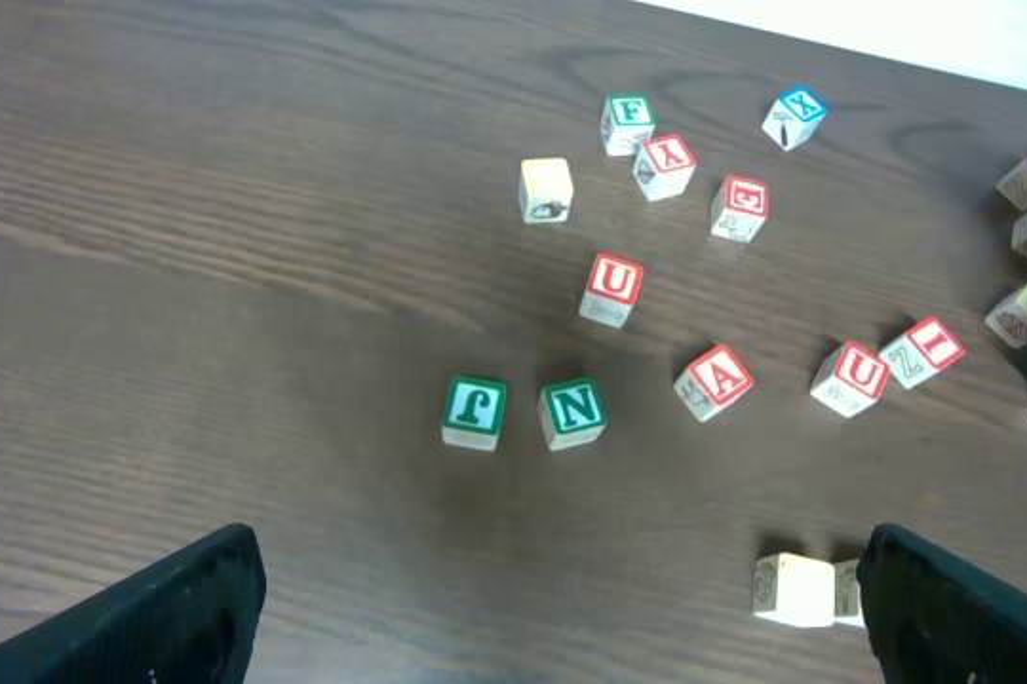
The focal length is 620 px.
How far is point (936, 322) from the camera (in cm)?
39.3
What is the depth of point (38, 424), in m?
0.323
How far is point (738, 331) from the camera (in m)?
0.406
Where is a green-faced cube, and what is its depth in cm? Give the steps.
Position in the image: (472, 417)
Endpoints: (468, 447), (479, 378)
Apparent span = sqrt((479 - 468)^2 + (447 - 378)^2) = 70 px
Real span: about 3.9 cm
Distance = focal length * real span / apparent span = 620 * 3.9 / 70 = 34.5 cm
